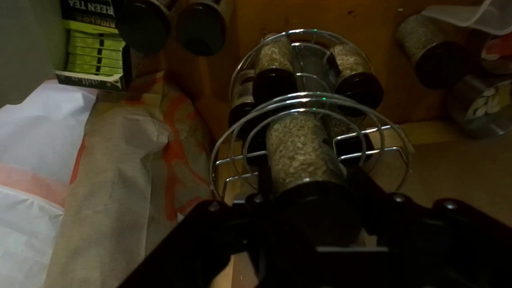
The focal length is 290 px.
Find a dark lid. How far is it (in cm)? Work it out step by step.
Pixel: (201, 24)
Edges: (176, 27), (225, 31)
Apparent size = sqrt((225 - 176)^2 + (31 - 27)^2) = 49 px
True size ≈ 4.4 cm
Depth = focal length * true size / apparent size = 290 * 4.4 / 49 = 26.0 cm
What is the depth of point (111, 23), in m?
0.30
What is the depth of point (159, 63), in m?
0.38
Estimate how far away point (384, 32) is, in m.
0.34
